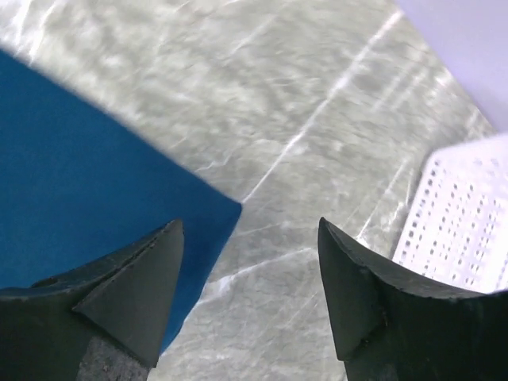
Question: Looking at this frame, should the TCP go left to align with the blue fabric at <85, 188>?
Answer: yes

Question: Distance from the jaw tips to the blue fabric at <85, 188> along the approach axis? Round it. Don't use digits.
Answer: three centimetres

